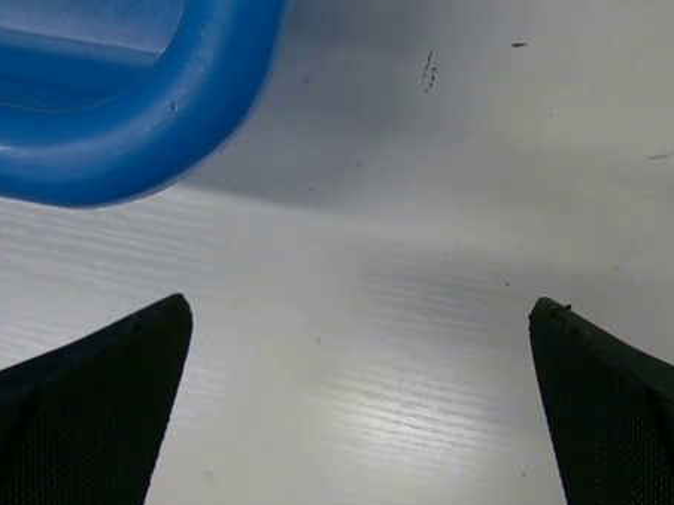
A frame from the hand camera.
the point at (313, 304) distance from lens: 28.4 cm
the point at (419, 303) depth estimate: 28.4 cm
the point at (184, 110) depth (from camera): 12.7 cm
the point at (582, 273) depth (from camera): 28.1 cm
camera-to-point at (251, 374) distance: 29.1 cm
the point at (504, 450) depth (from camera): 29.8 cm
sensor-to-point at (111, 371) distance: 11.0 cm
